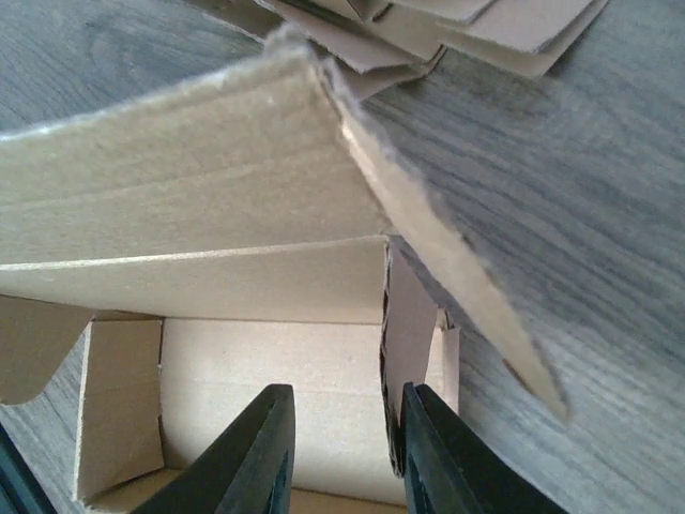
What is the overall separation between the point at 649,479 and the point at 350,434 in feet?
0.42

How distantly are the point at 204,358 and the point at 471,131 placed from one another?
19.7 cm

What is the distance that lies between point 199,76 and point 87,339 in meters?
0.19

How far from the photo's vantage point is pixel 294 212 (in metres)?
0.08

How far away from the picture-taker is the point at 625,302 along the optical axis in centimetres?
18.6

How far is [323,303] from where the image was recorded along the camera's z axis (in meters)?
0.17

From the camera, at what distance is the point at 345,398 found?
212 mm

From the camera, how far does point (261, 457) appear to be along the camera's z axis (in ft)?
0.23

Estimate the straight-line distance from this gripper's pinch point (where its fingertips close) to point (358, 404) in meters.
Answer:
0.12

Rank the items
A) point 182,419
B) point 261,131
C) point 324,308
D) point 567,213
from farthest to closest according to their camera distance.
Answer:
point 182,419, point 567,213, point 324,308, point 261,131

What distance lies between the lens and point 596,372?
185 mm

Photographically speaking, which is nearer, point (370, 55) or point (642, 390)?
point (642, 390)

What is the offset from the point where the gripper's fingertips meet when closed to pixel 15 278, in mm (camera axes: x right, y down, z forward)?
(-117, -27, 51)

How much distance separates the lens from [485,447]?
6.5cm

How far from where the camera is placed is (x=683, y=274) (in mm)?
180

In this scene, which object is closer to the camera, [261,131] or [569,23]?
[261,131]

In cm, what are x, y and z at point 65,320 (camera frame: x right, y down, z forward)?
(-13.0, 3.0, 19.6)

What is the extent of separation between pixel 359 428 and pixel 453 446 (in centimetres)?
15.4

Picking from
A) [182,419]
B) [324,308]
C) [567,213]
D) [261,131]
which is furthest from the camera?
[182,419]

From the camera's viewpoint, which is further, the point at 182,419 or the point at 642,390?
the point at 182,419

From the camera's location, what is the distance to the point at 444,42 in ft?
0.71

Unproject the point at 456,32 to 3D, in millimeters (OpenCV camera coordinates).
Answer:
(59, -114, 210)

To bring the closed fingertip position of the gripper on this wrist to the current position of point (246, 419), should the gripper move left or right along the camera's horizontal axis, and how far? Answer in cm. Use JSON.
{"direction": "left", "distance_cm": 1.8}

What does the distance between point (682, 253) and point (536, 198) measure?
0.06m

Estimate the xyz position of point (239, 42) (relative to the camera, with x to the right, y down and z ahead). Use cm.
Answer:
(-7.1, -15.0, 29.0)

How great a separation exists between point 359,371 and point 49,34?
1.317 feet

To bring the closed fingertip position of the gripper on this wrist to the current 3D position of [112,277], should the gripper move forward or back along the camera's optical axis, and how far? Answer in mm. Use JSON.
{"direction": "forward", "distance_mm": 46}
